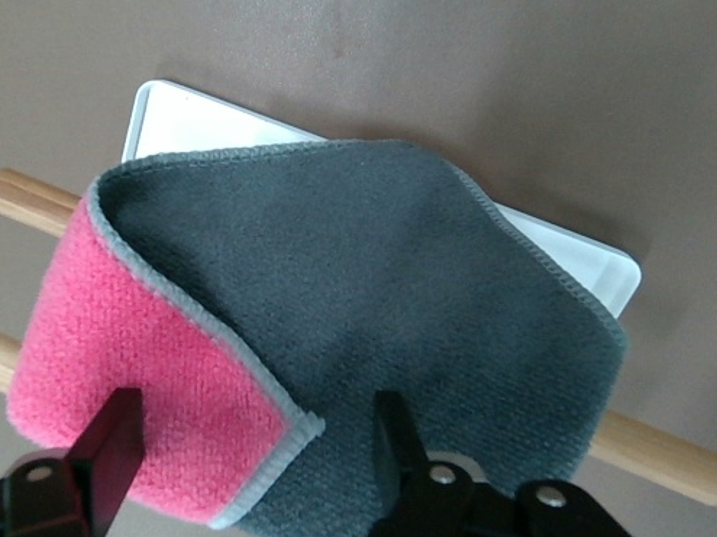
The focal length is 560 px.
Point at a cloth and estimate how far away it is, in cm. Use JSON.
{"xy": [377, 254], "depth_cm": 18.0}
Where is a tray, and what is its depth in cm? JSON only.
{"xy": [187, 116], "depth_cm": 26.5}
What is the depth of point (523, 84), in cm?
23.5
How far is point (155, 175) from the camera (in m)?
0.173
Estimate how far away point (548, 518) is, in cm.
9.7
